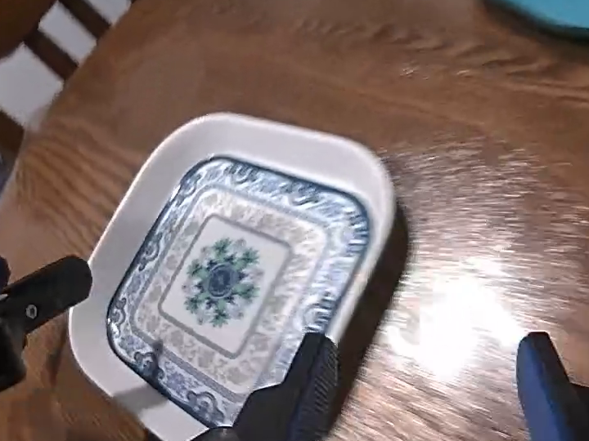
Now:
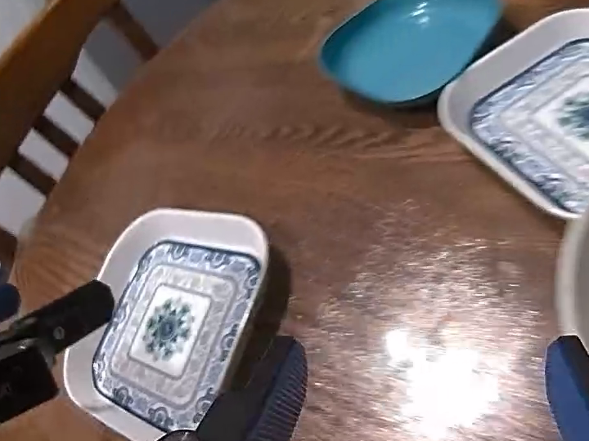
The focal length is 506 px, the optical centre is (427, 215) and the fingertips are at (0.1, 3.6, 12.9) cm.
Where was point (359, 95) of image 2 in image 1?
[507, 9]
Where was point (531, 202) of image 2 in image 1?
out of view
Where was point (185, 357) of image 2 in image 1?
[246, 327]
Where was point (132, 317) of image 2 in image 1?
[167, 255]
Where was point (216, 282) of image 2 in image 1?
[298, 226]
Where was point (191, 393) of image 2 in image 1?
[253, 379]
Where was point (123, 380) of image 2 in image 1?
[150, 343]
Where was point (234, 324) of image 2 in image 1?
[324, 291]
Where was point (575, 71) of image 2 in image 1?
out of view
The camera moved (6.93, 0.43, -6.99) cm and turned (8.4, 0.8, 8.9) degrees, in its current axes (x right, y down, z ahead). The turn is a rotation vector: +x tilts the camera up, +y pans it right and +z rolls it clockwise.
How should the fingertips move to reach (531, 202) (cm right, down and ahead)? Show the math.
Match in image 1: out of view, so can't triangulate
Depth ≈ 25.6 cm
Right of the camera = (x − centre x) × depth / focal length = (531 − 427) × 25.6 / 506 = 5.3 cm
Down from the camera = (y − centre y) × depth / focal length = (202 − 215) × 25.6 / 506 = -0.7 cm
From the fingertips = (right, down, depth) − fingertips = (5.3, -0.7, 25.6) − (0.1, 3.6, 12.9) = (5.2, -4.3, 12.7) cm
Between the fingers? no
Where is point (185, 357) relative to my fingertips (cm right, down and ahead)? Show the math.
Match in image 1: (246, 327)
Lens distortion: too large to triangulate
Depth ≈ 25.1 cm
Right of the camera ≈ -13.5 cm
Down from the camera ≈ 7.9 cm
From the fingertips = (right, down, depth) − fingertips = (-13.5, 7.9, 25.1) − (0.1, 3.6, 12.9) = (-13.6, 4.3, 12.2) cm
Between the fingers? no
